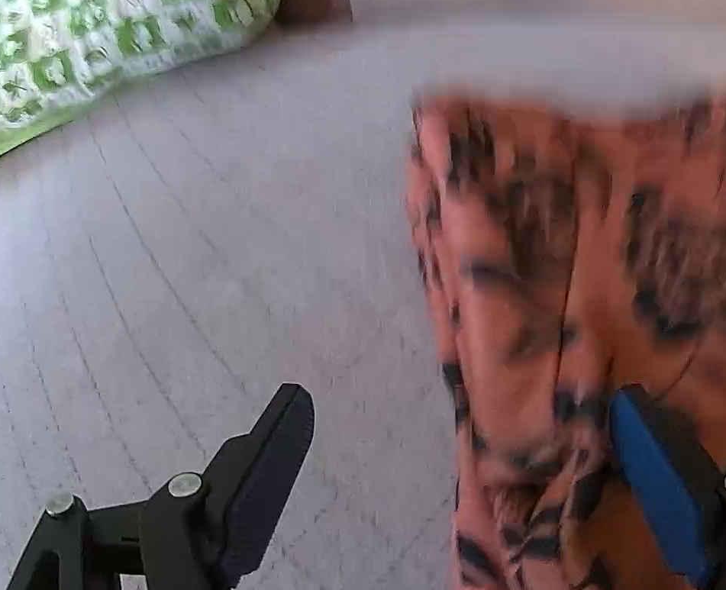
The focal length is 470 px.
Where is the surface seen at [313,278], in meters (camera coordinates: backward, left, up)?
(-0.209, 0.022, 0.007)

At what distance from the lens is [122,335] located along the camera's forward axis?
0.21 m

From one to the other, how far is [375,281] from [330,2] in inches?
13.59

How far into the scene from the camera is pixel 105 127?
0.32 meters

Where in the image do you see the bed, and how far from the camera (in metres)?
(154, 275), 0.226 metres

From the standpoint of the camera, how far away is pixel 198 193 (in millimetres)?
256

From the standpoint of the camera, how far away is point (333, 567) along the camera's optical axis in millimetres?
144

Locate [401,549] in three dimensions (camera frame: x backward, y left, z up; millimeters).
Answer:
(-143, -9, -87)

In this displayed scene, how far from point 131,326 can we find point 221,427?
7.6 cm

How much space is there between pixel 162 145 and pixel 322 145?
12.1cm

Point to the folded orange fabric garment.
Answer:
[675,291]

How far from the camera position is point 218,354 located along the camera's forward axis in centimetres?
19.5

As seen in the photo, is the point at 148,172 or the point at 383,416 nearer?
the point at 383,416

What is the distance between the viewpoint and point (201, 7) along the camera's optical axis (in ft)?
1.10

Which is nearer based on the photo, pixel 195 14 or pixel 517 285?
pixel 517 285

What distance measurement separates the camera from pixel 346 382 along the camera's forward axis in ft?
0.59

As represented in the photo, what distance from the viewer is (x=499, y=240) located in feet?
0.54

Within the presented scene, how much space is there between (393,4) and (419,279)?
0.33 metres

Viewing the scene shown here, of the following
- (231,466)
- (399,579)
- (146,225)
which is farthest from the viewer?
(146,225)
